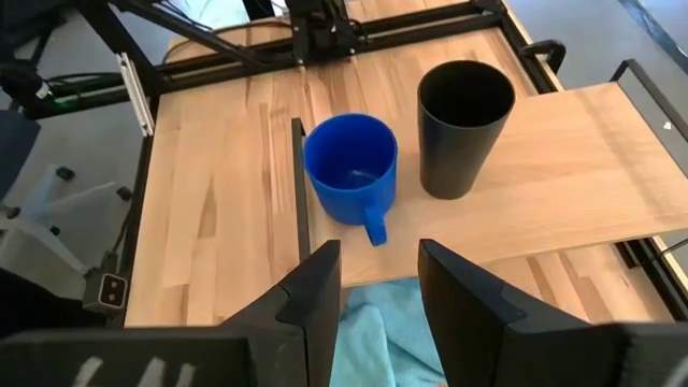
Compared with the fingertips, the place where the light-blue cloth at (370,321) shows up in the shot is lower.
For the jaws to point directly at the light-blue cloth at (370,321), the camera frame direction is down.
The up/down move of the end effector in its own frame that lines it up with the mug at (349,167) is 5.2 cm down.
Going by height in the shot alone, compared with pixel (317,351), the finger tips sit higher.
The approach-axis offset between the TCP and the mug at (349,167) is 27.8 cm.
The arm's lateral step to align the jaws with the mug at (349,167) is 1.2 cm left.
